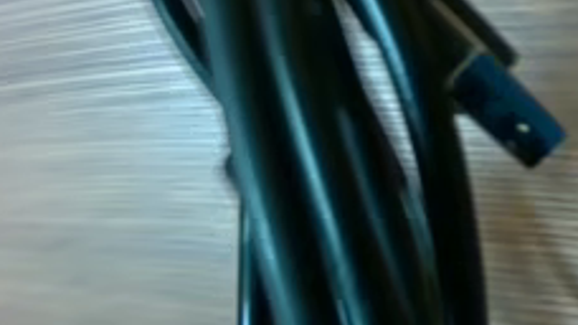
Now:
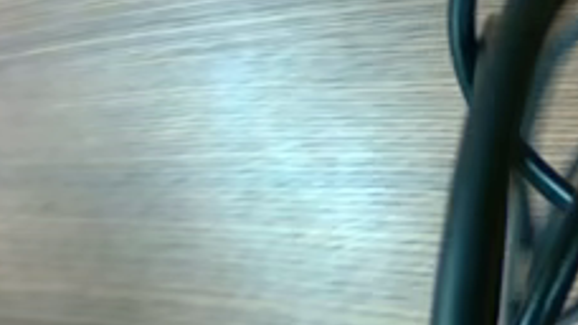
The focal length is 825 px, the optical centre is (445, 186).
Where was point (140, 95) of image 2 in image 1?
[72, 147]
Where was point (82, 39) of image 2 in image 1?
[15, 82]
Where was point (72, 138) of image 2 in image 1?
[4, 192]
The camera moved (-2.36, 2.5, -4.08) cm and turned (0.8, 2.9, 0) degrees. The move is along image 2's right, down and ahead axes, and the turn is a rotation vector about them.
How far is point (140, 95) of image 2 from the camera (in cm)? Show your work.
Same point in image 1: (72, 147)
Lens distortion: small
Corrected for the turn = (72, 147) rotated by (-0.8, -2.9, 0) degrees = (21, 158)
Parallax in x = 21 - 140 = -119 px
Pixels from centre = 21 - 445 = -424 px
Depth = (focal length * move right - pixels from centre * move ahead) / parallax = (825 * (-2.36) - (-424) * (-4.08)) / (-119) = (-1947 - 1729.92) / (-119) = -3676.92 / (-119) = 30.9 cm
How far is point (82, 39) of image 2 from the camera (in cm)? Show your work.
Same point in image 1: (15, 82)
Lens distortion: small
Corrected for the turn = (15, 82) rotated by (-0.8, -2.9, 0) degrees = (-39, 91)
Parallax in x = -39 - 82 = -121 px
Pixels from centre = -39 - 445 = -484 px
Depth = (focal length * move right - pixels from centre * move ahead) / parallax = (825 * (-2.36) - (-484) * (-4.08)) / (-121) = (-1947 - 1974.72) / (-121) = -3921.72 / (-121) = 32.4 cm
